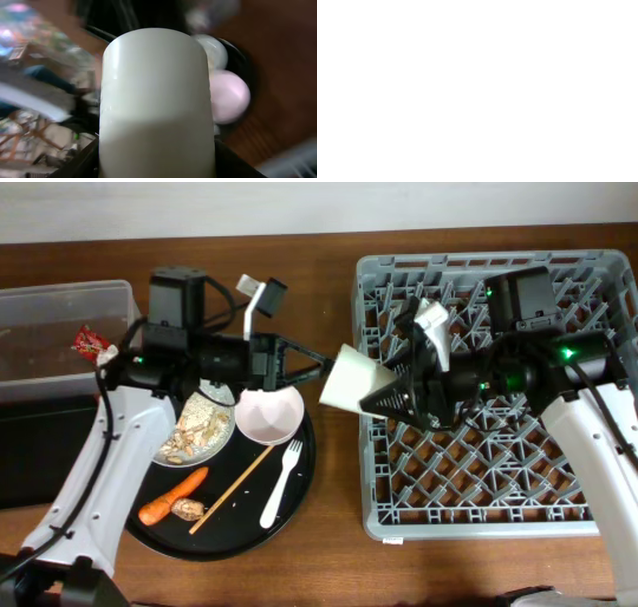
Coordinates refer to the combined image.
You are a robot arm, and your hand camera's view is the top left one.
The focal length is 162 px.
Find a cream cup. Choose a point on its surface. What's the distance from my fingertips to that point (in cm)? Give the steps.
Where the fingertips would meet: at (156, 147), depth ≈ 9.5 cm
Cream cup: at (156, 99), depth ≈ 6.8 cm
Ahead = object depth − fingertip depth = 6.8 − 9.5 = -2.7 cm
Right of the fingertips ≈ 0.0 cm
Down from the fingertips ≈ -3.0 cm
Distance = √(ahead² + right² + down²) = √((-2.7)² + 0.0² + (-3.0)²) = 4.0 cm
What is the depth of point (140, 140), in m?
0.064
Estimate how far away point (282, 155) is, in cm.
29.0
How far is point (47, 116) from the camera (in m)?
0.392
